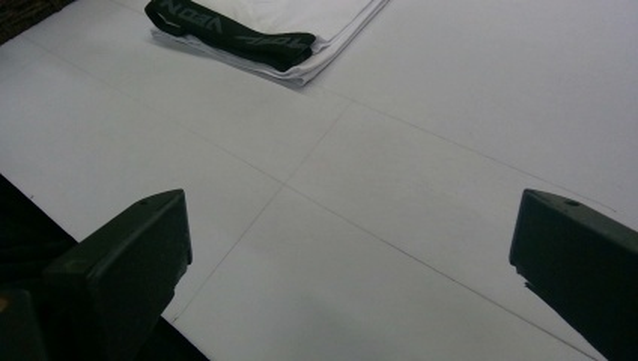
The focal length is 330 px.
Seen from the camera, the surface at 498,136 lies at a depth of 0.23 m.
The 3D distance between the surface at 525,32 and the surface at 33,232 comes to 0.42 m.
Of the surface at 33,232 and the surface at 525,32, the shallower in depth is the surface at 33,232.
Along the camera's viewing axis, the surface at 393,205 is 0.21 m out.
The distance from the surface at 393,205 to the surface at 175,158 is 0.16 m.
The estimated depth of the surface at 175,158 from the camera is 0.25 m.
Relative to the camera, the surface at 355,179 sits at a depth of 0.23 m.
